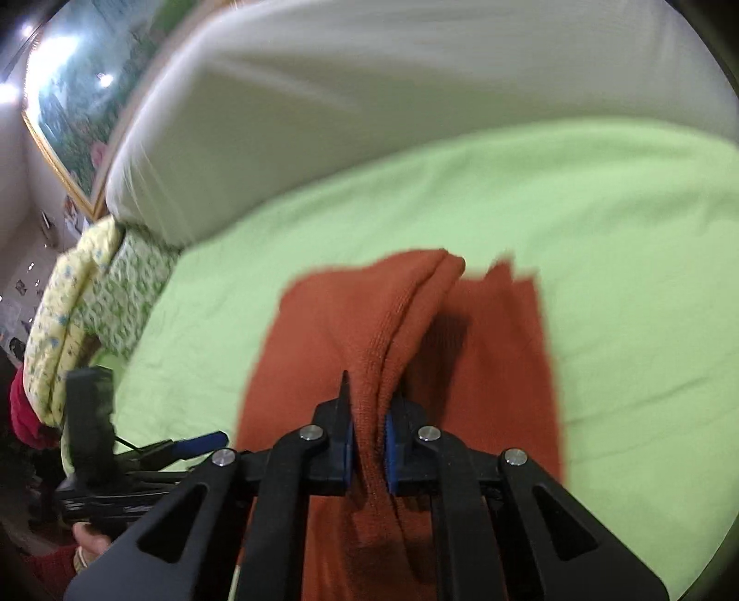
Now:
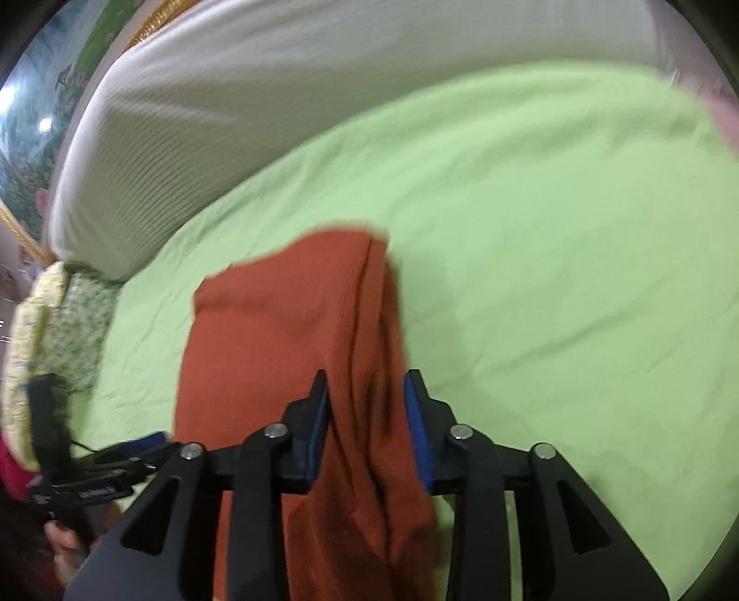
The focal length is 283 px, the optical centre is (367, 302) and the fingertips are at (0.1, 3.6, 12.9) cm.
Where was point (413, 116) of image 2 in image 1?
[541, 148]
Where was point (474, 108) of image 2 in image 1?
[596, 155]
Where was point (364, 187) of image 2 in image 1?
[492, 211]
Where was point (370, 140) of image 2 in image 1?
[498, 163]
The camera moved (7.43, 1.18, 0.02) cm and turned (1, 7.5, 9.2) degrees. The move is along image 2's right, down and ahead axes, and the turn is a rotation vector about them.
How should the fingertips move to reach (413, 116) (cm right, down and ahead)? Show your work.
Same point in image 1: (541, 148)
Lens distortion: too large to triangulate
Depth by eye ~ 23.9 cm
Right of the camera ~ 4.7 cm
Down from the camera ~ -19.0 cm
From the fingertips = (right, down, depth) - fingertips = (4.7, -19.0, 23.9) - (0.1, 3.6, 12.9) = (4.6, -22.6, 11.0) cm
Would closing now pinch that exact spot? no
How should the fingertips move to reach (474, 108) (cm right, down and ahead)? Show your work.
Same point in image 1: (596, 155)
Lens distortion: too large to triangulate
Depth by eye ~ 21.1 cm
Right of the camera ~ 10.4 cm
Down from the camera ~ -18.8 cm
From the fingertips = (right, down, depth) - fingertips = (10.4, -18.8, 21.1) - (0.1, 3.6, 12.9) = (10.3, -22.4, 8.2) cm
Would closing now pinch that exact spot? no
